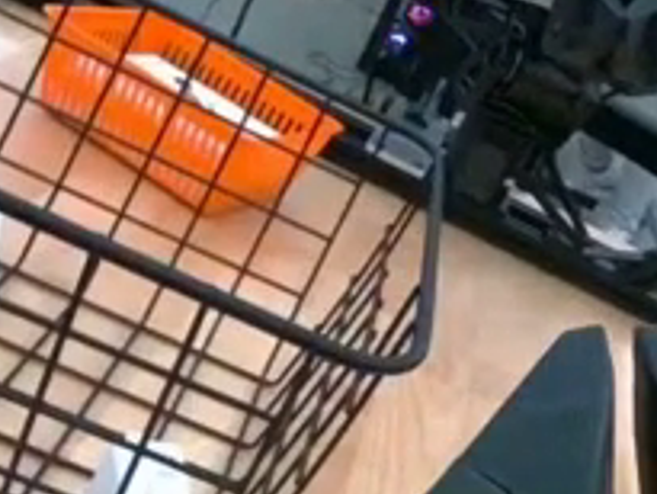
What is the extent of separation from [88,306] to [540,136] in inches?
15.88

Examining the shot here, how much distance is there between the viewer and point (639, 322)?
2.485 ft

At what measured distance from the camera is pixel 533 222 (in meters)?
0.78

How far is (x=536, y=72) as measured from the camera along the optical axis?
718 mm

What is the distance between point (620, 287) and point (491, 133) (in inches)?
5.94

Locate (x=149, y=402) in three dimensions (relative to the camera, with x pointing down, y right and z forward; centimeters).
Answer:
(5.9, -6.6, 42.1)

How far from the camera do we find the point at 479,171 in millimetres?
769

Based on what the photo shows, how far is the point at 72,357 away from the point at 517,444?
0.37 m

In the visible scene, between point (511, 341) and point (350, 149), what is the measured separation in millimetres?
217

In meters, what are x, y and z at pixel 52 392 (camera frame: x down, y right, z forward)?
(0.053, -0.098, 0.409)

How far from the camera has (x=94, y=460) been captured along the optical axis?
1.267ft

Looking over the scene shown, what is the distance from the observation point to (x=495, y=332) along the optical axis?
0.62 meters

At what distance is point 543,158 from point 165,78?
0.976 ft

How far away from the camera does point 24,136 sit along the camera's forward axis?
23.08 inches

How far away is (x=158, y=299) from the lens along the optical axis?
497mm

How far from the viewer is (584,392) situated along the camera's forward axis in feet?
0.28

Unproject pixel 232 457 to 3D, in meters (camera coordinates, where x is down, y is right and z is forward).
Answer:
(0.080, -0.034, 0.417)
